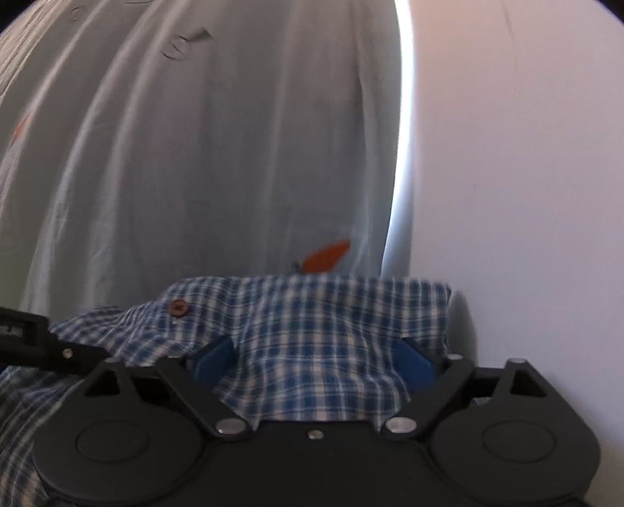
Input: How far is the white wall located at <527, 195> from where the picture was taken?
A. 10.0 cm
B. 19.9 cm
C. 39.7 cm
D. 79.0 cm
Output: A
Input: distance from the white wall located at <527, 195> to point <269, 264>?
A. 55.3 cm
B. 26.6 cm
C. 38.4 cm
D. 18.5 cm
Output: D
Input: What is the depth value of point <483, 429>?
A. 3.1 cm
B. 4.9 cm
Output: B
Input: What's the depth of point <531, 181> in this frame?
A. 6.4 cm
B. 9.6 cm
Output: B
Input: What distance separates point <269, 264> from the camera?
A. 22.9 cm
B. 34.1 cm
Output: A
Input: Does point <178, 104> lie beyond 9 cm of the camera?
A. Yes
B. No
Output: A
